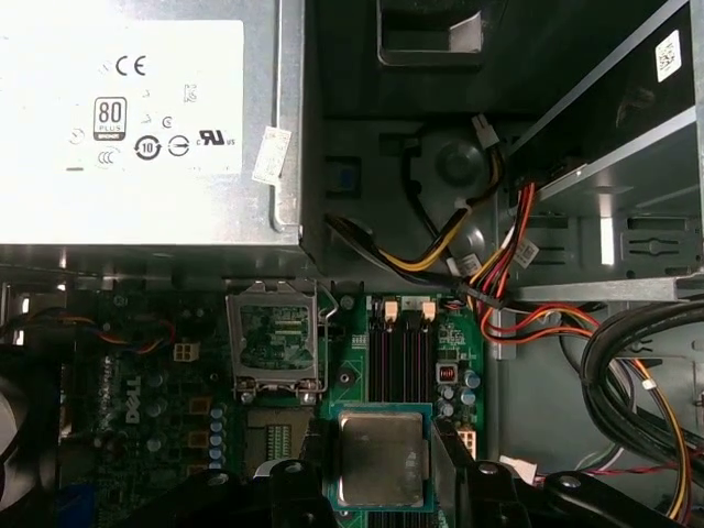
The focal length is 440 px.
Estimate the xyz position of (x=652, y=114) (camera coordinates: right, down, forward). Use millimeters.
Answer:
(98, -50, 140)

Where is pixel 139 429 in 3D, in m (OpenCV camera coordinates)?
(-0.122, 0.091, 0.246)

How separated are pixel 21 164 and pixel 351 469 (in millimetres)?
132

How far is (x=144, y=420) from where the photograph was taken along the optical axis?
246 millimetres

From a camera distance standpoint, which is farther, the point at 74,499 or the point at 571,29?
the point at 74,499

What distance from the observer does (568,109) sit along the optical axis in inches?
7.52

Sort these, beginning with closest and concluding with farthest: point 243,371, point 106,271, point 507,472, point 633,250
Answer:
point 507,472 → point 106,271 → point 243,371 → point 633,250

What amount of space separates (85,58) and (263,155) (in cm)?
5.5

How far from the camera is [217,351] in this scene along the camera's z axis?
25.0 cm

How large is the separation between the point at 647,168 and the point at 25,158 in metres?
0.207

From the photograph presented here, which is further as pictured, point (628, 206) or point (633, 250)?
point (633, 250)

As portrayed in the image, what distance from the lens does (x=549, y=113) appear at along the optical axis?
0.208 metres

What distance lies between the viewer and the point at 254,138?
115 mm

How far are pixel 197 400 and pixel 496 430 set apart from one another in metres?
0.175

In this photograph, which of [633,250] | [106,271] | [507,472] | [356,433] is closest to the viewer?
[507,472]

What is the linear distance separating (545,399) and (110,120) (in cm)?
26.4

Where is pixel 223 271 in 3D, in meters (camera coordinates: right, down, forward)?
(-0.061, 0.001, 0.207)

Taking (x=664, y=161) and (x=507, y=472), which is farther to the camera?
(x=664, y=161)

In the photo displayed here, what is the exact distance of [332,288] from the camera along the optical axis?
261 millimetres

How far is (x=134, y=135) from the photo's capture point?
0.115m

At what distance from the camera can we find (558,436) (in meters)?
0.262

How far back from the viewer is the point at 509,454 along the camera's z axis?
25.9cm

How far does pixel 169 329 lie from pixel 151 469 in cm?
8.0
